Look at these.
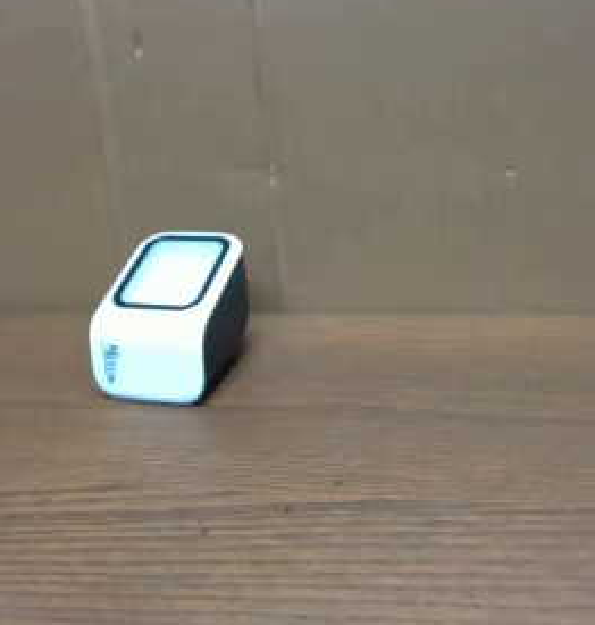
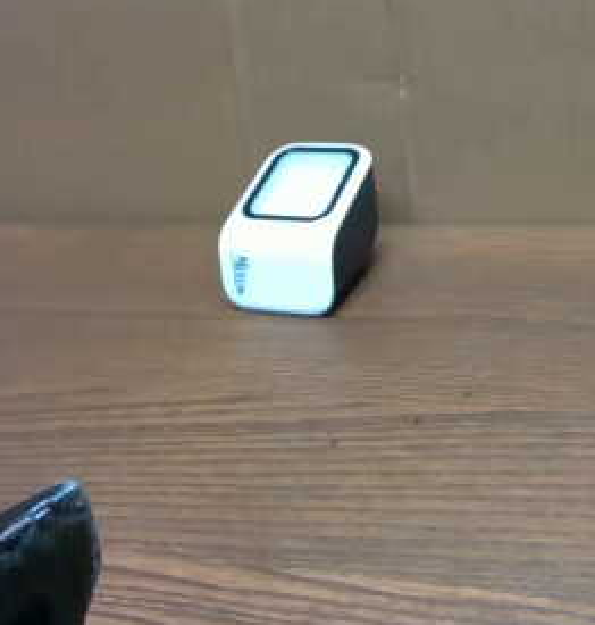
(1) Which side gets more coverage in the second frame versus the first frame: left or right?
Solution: left
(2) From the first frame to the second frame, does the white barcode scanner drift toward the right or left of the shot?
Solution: right
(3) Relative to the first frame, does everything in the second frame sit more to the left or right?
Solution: right
